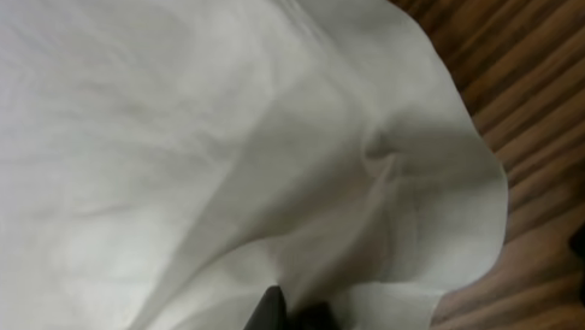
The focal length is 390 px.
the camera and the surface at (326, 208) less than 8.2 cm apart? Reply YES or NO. NO
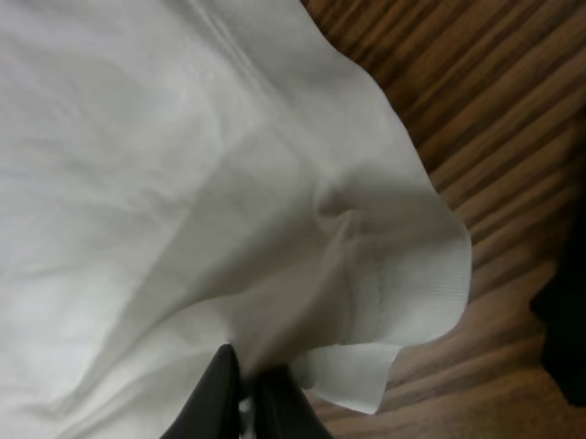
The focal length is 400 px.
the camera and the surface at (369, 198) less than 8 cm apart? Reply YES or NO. NO
